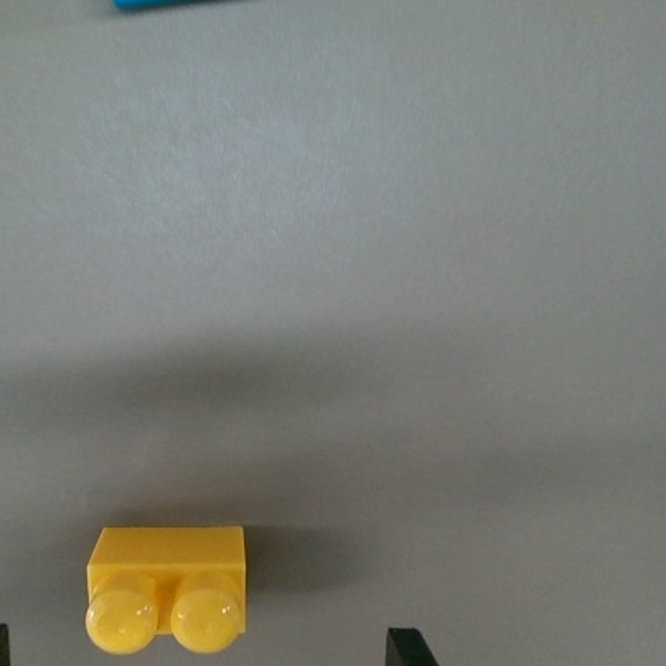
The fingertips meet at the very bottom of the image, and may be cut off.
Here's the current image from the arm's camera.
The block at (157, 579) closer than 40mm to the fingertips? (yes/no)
No

